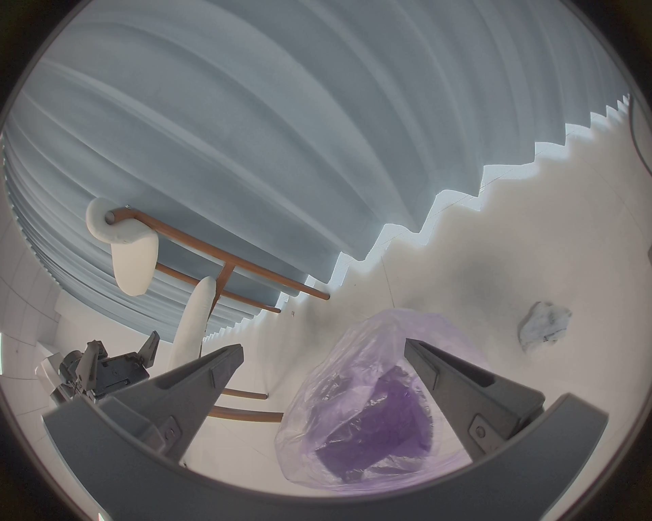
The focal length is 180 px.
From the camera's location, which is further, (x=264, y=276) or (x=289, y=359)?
(x=289, y=359)

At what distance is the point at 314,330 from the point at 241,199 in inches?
19.13

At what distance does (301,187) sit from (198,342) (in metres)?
0.417

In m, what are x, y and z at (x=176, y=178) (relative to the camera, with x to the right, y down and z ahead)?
(-0.370, -0.204, 0.330)

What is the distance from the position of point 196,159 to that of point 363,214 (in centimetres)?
49.4

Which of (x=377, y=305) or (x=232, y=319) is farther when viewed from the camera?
(x=232, y=319)

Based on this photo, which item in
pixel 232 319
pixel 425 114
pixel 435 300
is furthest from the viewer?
pixel 232 319

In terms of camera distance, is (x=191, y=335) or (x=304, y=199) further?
(x=304, y=199)

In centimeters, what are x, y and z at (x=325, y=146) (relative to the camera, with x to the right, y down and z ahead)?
(0.2, -26.2, 36.0)

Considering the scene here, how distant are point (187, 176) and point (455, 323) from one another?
74.3 cm

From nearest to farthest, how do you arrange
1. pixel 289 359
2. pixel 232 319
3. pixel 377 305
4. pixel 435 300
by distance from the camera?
pixel 435 300 → pixel 377 305 → pixel 289 359 → pixel 232 319

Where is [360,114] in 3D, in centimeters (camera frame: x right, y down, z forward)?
(6.7, -27.8, 27.2)

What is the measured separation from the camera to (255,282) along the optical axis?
0.770m

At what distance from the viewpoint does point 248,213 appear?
1.509 ft

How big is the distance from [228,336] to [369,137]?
4.792 ft

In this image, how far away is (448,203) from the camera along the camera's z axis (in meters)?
0.463

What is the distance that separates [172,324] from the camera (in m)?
1.333

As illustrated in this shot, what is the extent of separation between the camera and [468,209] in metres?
0.411

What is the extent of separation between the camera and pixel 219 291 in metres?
0.453

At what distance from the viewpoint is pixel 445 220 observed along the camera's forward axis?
453 mm

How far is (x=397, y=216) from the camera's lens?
1.568 feet

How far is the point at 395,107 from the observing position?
28.6cm

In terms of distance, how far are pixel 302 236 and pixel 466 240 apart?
48.9cm
